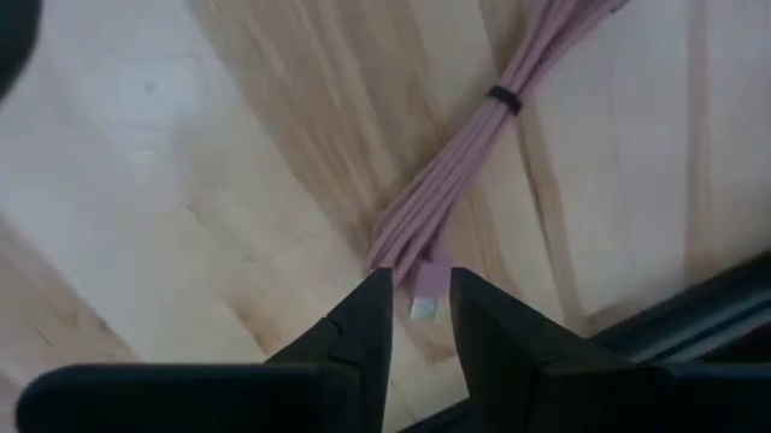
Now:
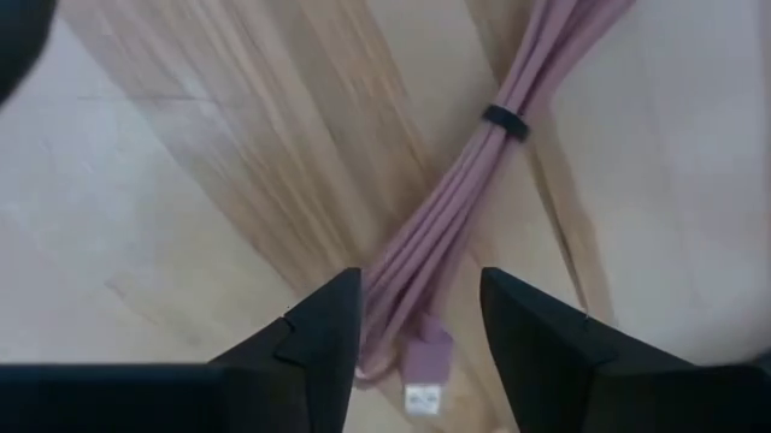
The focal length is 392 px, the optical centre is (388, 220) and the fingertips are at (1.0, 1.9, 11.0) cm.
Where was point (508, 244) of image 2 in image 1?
[495, 194]
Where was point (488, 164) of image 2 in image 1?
[490, 132]
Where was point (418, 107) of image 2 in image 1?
[438, 82]
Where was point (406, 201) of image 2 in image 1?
[422, 151]
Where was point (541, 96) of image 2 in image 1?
[535, 82]
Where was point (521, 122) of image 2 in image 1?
[517, 100]
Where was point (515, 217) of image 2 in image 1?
[501, 172]
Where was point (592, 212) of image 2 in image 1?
[559, 177]
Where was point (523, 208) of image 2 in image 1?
[508, 166]
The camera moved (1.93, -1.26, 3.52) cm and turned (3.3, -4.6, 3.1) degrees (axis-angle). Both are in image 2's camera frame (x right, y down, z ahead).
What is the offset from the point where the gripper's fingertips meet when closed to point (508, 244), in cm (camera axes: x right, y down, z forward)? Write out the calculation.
Same point in image 1: (495, 194)
Lens distortion: small
Corrected for the turn = (495, 194) rotated by (-3.3, 4.6, -3.1) degrees = (528, 210)
Disparity in y = 210 - 244 = -34 px
Pixels from centre = 210 - 220 = -10 px
Depth = (focal length · move down - pixels from centre · move ahead) / disparity = (392 · (-1.26) - (-10) · 3.52) / (-34) = (-493.92 - (-35.2)) / (-34) = -458.72 / (-34) = 13.5 cm
Right of the camera = (x - centre x) · depth / focal length = (508 - 388) · 13.5 / 392 = 4.1 cm
Down from the camera = (y - centre y) · depth / focal length = (244 - 220) · 13.5 / 392 = 0.8 cm
From the fingertips = (right, down, depth) - fingertips = (4.1, 0.8, 13.5) - (1.0, 1.9, 11.0) = (3.1, -1.1, 2.5) cm
Between the fingers? no
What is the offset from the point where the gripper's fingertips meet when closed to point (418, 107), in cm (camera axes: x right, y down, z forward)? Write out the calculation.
Same point in image 1: (438, 82)
Lens distortion: small
Corrected for the turn = (438, 82) rotated by (-3.3, 4.6, -3.1) degrees = (462, 102)
Disparity in x = 462 - 418 = 44 px
Pixels from centre = 462 - 388 = 74 px
Depth = (focal length · move right - pixels from centre · move ahead) / disparity = (392 · 1.93 - 74 · 3.52) / 44 = (756.56 - 260.48) / 44 = 496.08 / 44 = 11.3 cm
Right of the camera = (x - centre x) · depth / focal length = (418 - 388) · 11.3 / 392 = 0.9 cm
Down from the camera = (y - centre y) · depth / focal length = (107 - 220) · 11.3 / 392 = -3.3 cm
From the fingertips = (right, down, depth) - fingertips = (0.9, -3.3, 11.3) - (1.0, 1.9, 11.0) = (-0.1, -5.2, 0.3) cm
Between the fingers? no
